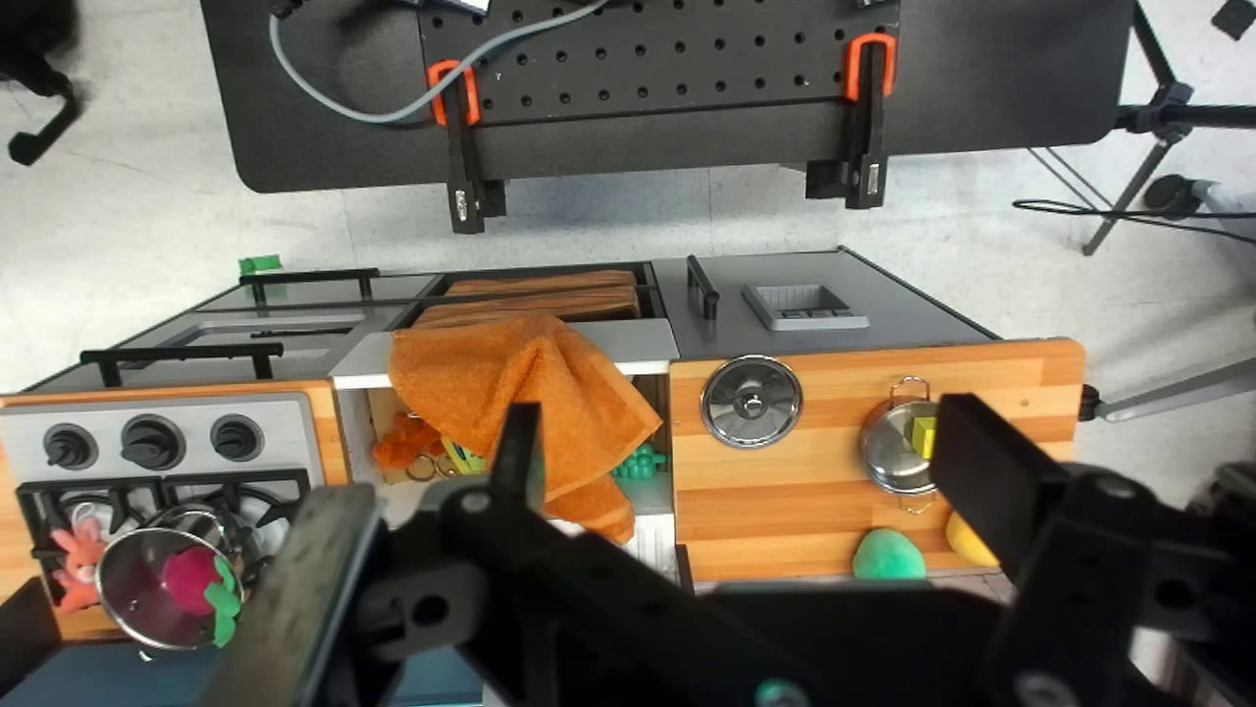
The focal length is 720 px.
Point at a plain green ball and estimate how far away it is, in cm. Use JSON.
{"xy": [887, 556], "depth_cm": 77.8}
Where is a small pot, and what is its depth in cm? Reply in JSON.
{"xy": [896, 464], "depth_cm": 75.2}
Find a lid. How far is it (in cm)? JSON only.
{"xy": [752, 394], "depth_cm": 72.6}
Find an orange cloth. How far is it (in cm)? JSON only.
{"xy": [468, 369], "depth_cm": 70.3}
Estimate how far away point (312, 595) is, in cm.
9.1
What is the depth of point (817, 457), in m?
0.759
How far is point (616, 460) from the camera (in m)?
0.707
